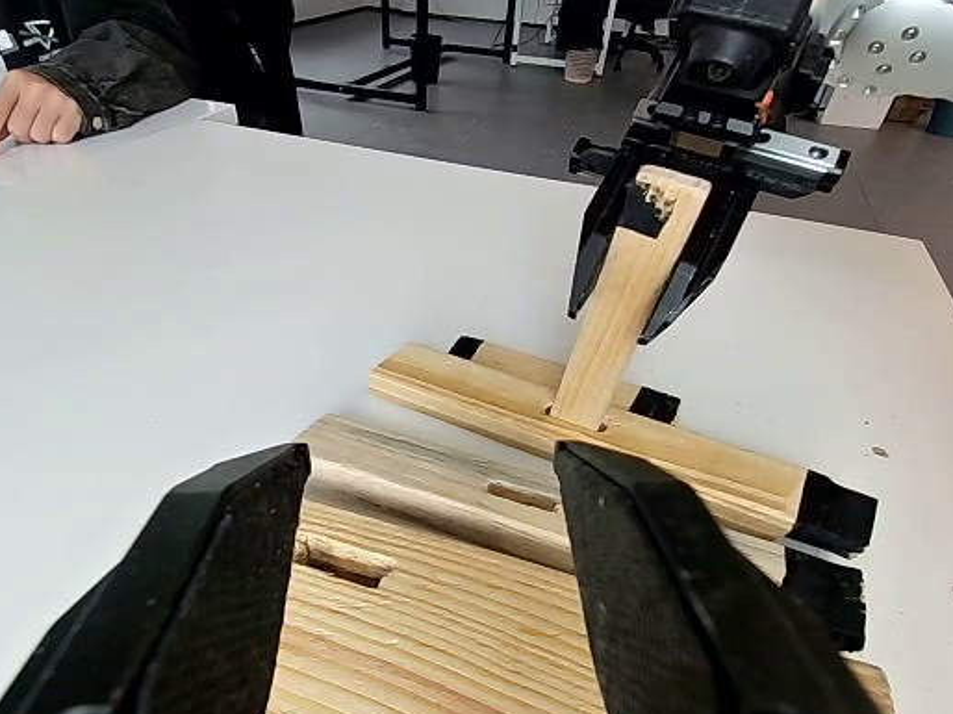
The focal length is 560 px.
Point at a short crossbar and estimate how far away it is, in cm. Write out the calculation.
Pixel: (612, 310)
Edge pixels: (571, 423), (678, 174)
Span in pixels = √((678 − 571)² + (423 − 174)²) = 271 px
Real span ≈ 11.7 cm
Depth = focal length × real span ÷ span in pixels = 560 × 11.7 ÷ 271 = 24.2 cm
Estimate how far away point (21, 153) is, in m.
0.613
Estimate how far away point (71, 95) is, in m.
0.580
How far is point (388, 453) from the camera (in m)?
0.251
